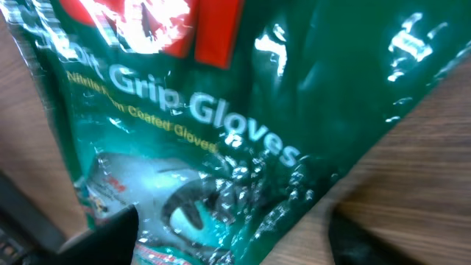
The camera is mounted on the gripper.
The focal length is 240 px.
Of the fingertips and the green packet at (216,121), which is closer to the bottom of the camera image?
the fingertips
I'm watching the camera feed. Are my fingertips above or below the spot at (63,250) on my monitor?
above
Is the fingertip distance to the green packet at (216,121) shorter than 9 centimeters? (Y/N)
Y
